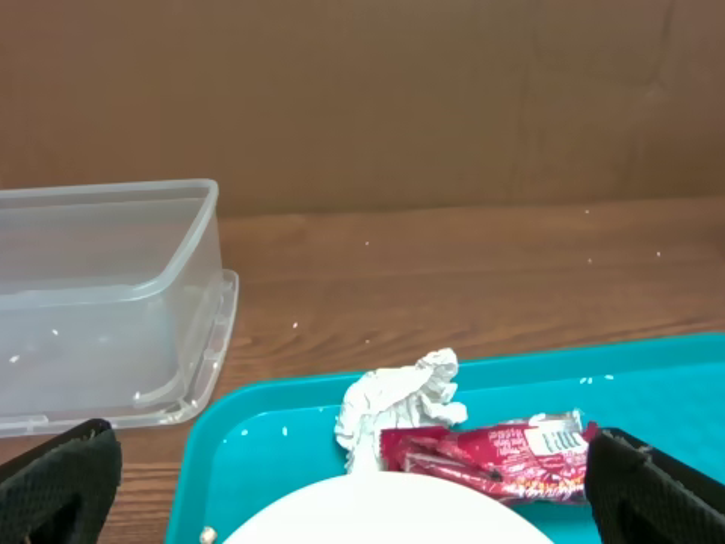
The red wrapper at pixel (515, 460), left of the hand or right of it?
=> right
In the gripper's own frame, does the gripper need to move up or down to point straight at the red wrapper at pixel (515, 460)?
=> down
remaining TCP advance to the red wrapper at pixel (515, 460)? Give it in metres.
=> 0.129 m
